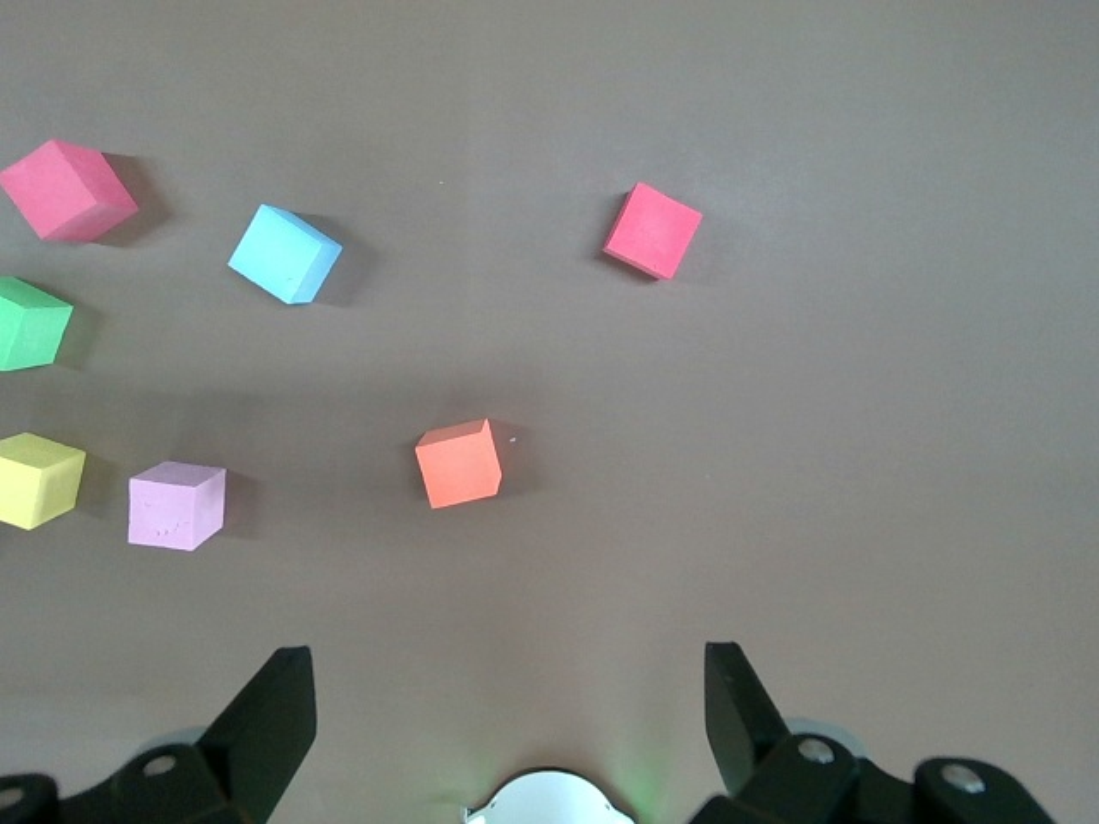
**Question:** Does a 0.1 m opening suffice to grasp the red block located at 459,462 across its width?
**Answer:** Yes.

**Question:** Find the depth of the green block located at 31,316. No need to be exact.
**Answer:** 0.57 m.

